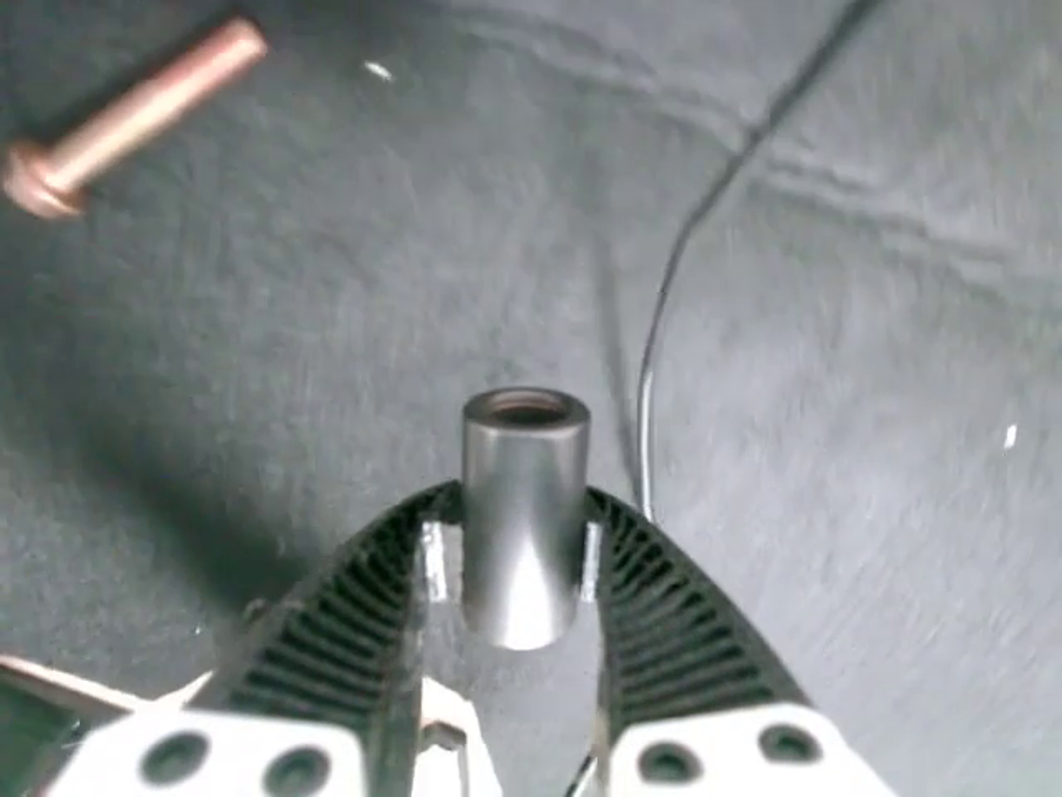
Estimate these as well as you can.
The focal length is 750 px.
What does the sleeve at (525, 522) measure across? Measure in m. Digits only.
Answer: 0.018
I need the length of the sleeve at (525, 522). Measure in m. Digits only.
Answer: 0.040
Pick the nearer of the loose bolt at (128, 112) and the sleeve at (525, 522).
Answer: sleeve
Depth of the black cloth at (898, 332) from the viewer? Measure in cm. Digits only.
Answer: 23.6
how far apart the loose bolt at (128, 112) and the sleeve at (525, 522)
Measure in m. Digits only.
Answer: 0.176
